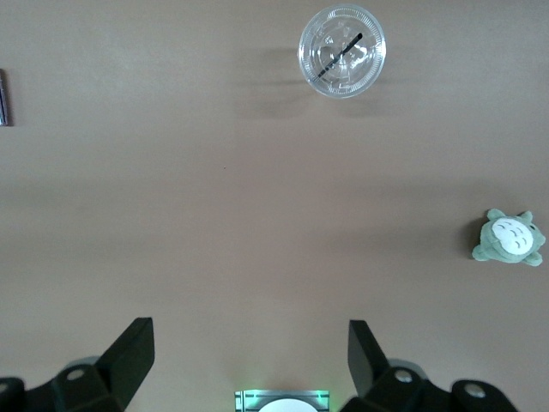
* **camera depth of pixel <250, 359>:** 25.2 inches
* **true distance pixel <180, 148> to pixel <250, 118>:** 4.9 inches
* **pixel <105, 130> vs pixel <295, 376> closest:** Pixel <105, 130>
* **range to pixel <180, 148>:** 21.2 inches
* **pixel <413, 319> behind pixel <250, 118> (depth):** 3.5 inches
